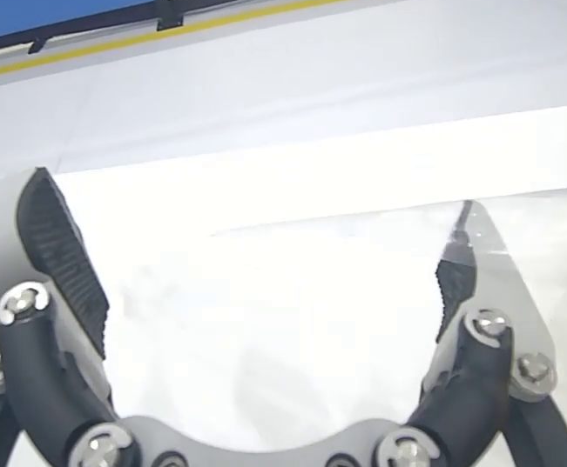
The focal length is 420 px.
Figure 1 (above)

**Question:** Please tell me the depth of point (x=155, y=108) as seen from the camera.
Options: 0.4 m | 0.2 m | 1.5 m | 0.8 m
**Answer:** 1.5 m

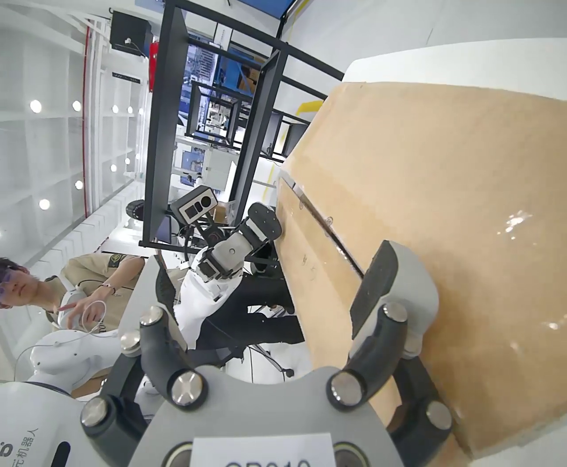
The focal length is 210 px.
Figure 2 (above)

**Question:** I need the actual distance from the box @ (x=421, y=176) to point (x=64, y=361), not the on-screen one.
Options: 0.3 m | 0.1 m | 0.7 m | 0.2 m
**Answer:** 0.7 m

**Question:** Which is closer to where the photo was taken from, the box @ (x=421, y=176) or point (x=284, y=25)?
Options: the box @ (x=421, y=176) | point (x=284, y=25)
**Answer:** the box @ (x=421, y=176)

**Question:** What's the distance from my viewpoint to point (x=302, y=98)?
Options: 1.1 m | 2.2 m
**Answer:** 2.2 m

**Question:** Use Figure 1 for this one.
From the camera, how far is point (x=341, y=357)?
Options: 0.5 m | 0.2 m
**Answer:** 0.2 m

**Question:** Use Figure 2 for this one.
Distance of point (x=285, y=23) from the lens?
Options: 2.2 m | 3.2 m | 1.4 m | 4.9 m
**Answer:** 3.2 m

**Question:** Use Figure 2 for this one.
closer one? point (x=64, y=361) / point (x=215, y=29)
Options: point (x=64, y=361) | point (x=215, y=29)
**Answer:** point (x=64, y=361)

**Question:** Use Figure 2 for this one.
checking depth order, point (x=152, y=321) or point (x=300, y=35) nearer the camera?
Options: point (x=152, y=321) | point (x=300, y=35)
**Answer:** point (x=152, y=321)

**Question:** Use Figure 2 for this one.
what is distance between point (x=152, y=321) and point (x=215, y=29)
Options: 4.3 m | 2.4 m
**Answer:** 4.3 m

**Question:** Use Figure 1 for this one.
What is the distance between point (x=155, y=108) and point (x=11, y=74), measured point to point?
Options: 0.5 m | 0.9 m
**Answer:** 0.9 m

